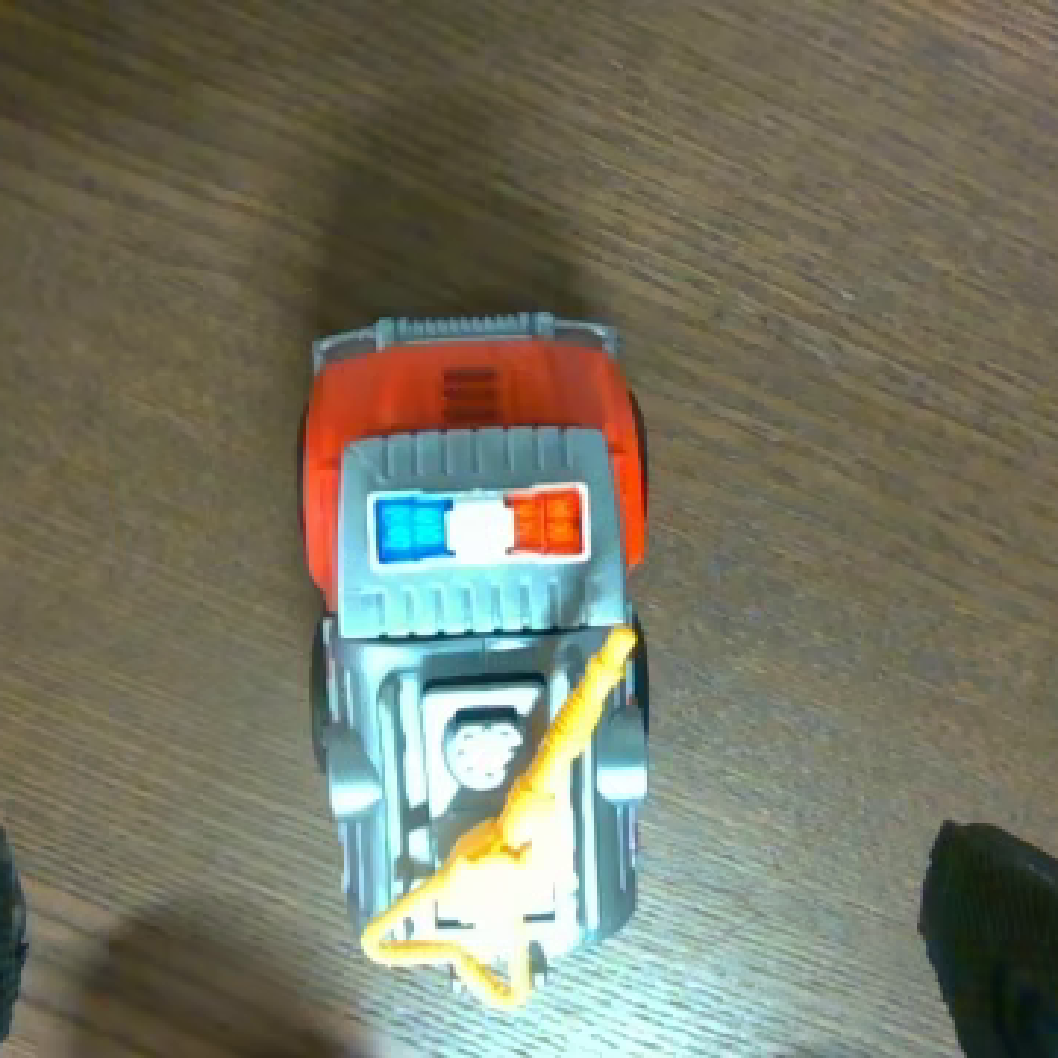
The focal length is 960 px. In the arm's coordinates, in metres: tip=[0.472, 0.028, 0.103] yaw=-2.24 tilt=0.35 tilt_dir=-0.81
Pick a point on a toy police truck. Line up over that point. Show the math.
Toy police truck: at (483, 706)
Going straight down, the gripper lands at: (462, 756)
Gap right in the image ≈ 0.003 m
Gap up in the image ≈ 0.007 m
Image right, in the arm's axes = (cos(yaw), sin(yaw)) = (cos(-2.24), sin(-2.24)) = (-0.620, -0.784)
Image up, in the arm's axes = (-sin(yaw), cos(yaw)) = (0.784, -0.620)
Move = gap right × image right + gap up × image up = 0.003 × (-0.620, -0.784) + 0.007 × (0.784, -0.620) = (0.004, -0.007) m
Target = tip + move = (0.472, 0.028) + (0.004, -0.007) = (0.476, 0.021) m
Length of the move = √(0.004² + (-0.007)²) = 0.008 m
Lined up already (within 0.02 m)? 0.008 < 0.02, so yes
